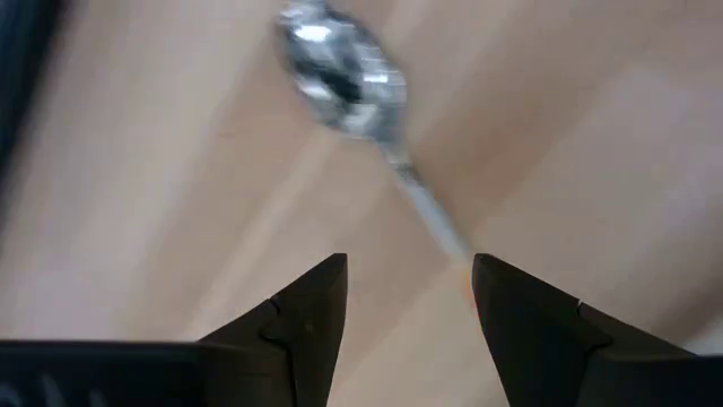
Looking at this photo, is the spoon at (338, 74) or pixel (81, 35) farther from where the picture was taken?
Pixel (81, 35) is the more distant one.
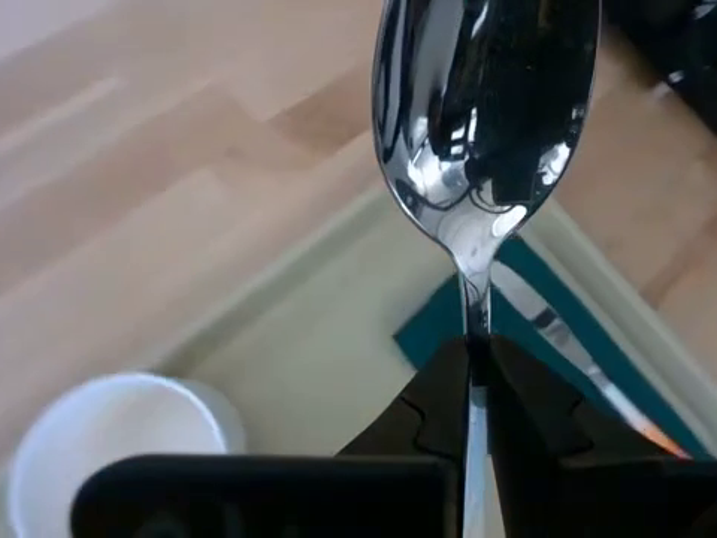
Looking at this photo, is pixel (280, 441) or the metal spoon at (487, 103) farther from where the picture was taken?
Pixel (280, 441) is the more distant one.
